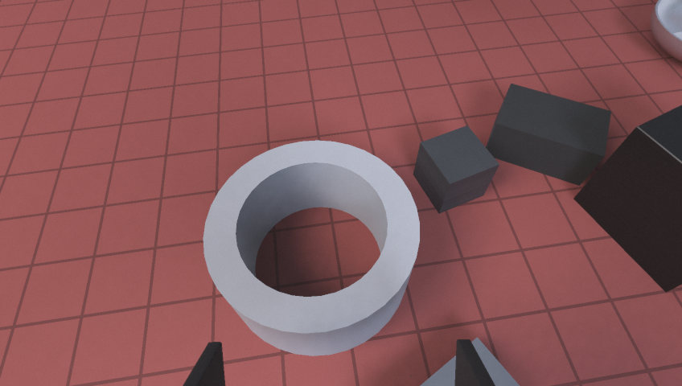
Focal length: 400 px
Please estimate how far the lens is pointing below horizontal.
57 degrees
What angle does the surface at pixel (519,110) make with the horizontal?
0 degrees
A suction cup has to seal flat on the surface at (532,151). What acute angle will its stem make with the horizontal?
0 degrees
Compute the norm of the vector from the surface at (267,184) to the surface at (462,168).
113 millimeters
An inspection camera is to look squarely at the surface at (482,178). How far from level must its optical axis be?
0 degrees
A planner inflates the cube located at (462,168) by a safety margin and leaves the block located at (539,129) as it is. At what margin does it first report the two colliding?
20 millimeters
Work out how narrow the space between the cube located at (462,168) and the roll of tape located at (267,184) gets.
29 millimeters
